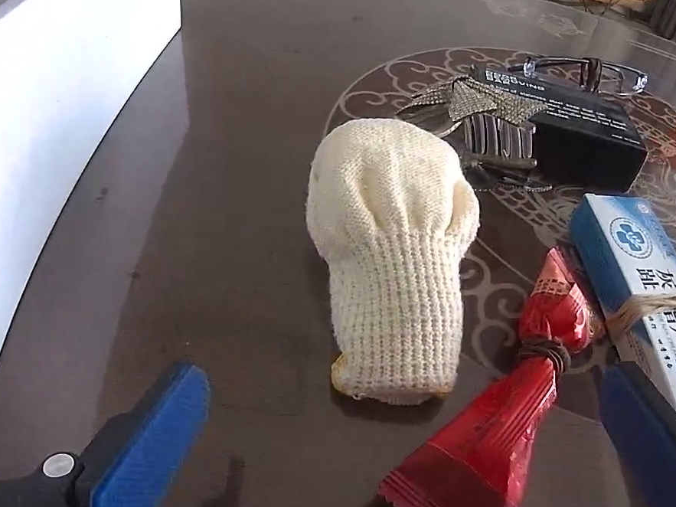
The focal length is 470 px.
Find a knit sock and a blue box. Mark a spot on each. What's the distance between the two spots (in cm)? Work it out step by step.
Knit sock: at (393, 251), depth ≈ 15.2 cm
Blue box: at (656, 303), depth ≈ 17.1 cm
Gap across the image ≈ 10.9 cm
Depth gap = 17.1 − 15.2 = 1.9 cm
Straight-line distance = √(gap across the image² + depth gap²) = √(10.9² + 1.9²) = 11.1 cm
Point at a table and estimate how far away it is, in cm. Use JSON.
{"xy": [229, 189], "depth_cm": 20.6}
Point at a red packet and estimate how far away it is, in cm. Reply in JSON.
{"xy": [488, 434], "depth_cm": 12.0}
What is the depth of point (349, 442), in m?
0.140
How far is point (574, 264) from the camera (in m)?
0.209
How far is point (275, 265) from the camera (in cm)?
18.2
